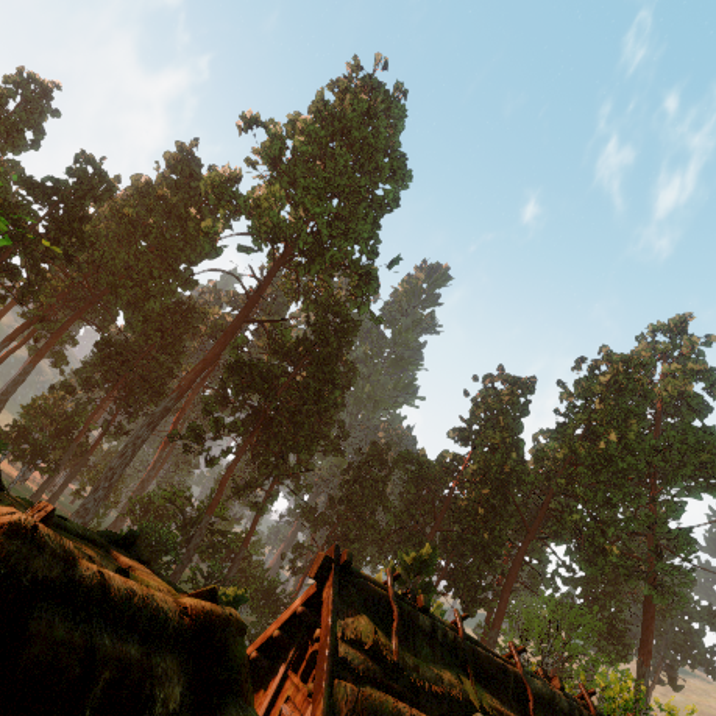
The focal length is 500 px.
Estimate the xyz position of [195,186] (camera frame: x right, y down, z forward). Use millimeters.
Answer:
(-16514, -17190, 50165)

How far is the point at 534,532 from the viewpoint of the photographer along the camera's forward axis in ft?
162

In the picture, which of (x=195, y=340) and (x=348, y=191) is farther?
(x=195, y=340)

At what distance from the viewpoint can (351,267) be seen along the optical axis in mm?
44600

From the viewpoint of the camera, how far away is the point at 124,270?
47380 millimetres

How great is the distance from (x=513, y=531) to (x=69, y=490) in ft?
207

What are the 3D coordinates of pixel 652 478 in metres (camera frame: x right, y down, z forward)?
(30.81, 12.86, 55.28)

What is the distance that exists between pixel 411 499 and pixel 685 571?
86.3ft

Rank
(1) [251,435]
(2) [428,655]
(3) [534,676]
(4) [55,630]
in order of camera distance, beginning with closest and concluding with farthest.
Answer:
(4) [55,630]
(2) [428,655]
(3) [534,676]
(1) [251,435]

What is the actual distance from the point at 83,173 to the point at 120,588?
42225 mm

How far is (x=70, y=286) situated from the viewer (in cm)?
4620

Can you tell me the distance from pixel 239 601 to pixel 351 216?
36347 mm

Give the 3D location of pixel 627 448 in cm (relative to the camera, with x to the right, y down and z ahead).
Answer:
(2527, 873, 4953)

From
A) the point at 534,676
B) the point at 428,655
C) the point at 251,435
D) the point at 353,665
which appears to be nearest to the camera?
the point at 353,665

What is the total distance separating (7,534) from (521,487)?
58.5 metres

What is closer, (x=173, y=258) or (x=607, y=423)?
(x=173, y=258)

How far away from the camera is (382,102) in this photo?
5378cm

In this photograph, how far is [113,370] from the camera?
46.7 m

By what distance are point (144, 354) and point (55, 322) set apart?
28.7 feet

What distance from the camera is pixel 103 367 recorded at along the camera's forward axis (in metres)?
48.2

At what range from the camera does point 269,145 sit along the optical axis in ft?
152

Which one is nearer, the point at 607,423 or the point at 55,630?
the point at 55,630

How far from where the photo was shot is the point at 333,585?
9.80m
